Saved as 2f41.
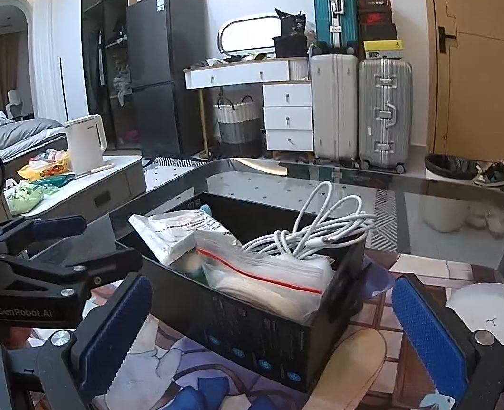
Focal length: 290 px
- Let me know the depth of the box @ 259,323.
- 0.16 m
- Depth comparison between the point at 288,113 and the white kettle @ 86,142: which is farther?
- the point at 288,113
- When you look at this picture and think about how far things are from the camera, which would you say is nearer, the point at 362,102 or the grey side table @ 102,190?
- the grey side table @ 102,190
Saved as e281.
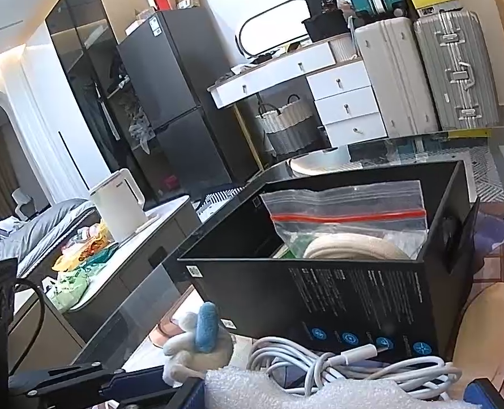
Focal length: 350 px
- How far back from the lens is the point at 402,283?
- 0.14 m
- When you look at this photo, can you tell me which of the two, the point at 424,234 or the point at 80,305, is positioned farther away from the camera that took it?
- the point at 80,305
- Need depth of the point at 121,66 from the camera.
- 2.57 m
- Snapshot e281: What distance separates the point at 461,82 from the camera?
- 1.49 m
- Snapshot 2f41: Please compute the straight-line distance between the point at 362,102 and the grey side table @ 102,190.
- 1.56 m
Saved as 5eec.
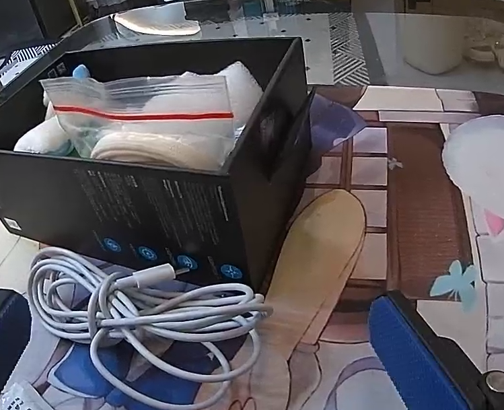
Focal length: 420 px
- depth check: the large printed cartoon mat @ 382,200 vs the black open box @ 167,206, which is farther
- the large printed cartoon mat
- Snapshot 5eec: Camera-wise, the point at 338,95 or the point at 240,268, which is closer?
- the point at 240,268
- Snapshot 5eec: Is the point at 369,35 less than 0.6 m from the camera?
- yes
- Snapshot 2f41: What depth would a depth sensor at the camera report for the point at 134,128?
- 2.58 m
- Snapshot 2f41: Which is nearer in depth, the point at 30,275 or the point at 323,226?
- the point at 30,275
